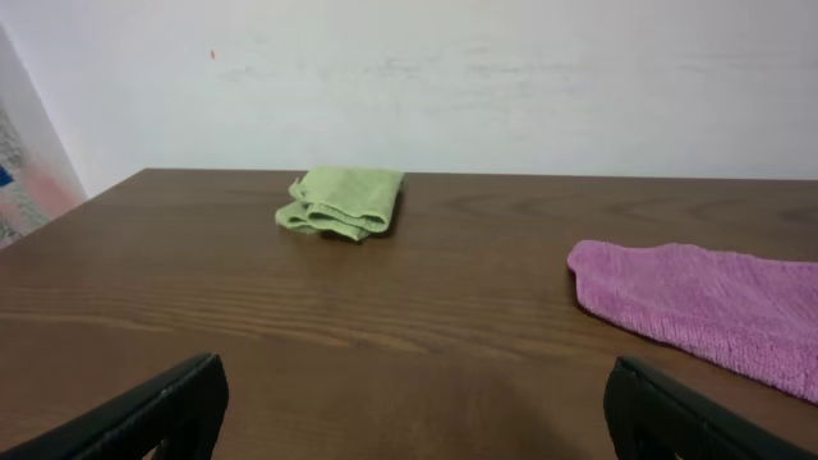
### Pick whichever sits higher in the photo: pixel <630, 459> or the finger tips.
the finger tips

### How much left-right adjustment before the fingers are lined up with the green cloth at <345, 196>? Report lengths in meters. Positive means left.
0.077

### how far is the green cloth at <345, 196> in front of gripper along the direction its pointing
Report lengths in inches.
15.0

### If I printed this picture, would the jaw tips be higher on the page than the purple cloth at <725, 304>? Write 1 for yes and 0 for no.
0

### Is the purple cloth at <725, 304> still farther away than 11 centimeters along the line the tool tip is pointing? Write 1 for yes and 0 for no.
1

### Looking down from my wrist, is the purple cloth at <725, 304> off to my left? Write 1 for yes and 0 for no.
0

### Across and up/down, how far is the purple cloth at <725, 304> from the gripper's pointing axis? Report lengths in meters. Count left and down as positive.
-0.269, 0.140

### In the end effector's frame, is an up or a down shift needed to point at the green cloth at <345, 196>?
down

